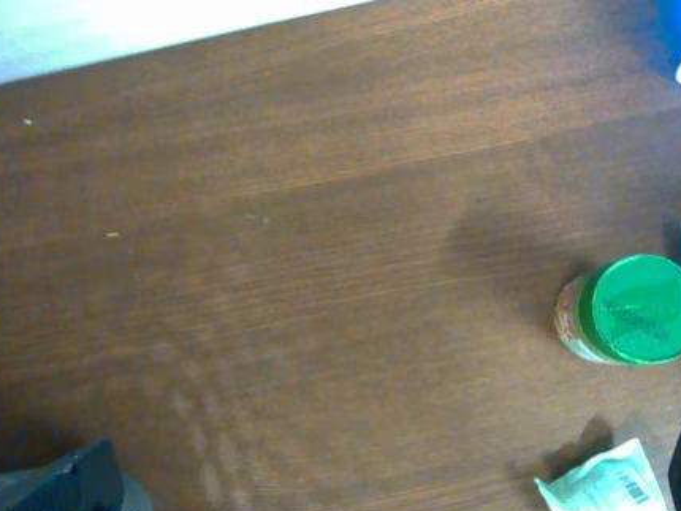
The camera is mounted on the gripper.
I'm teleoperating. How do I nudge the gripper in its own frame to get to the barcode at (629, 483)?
right by 16.6 centimetres, down by 19.8 centimetres and forward by 17.9 centimetres
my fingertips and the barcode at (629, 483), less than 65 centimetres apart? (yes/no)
yes
